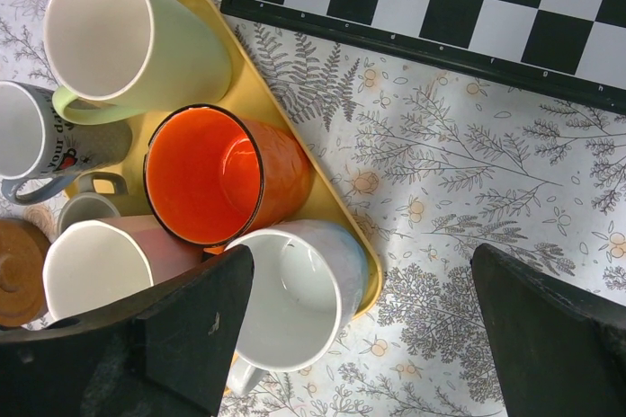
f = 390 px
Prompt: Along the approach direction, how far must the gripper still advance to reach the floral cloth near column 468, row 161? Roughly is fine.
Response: 130 mm

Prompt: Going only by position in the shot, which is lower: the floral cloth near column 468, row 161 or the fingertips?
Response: the fingertips

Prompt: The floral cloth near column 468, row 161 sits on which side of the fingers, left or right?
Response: right

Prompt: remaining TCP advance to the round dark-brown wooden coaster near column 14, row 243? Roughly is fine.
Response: 133 mm

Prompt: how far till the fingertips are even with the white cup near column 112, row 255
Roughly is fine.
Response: 53 mm

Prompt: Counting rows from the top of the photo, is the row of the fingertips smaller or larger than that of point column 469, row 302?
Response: smaller

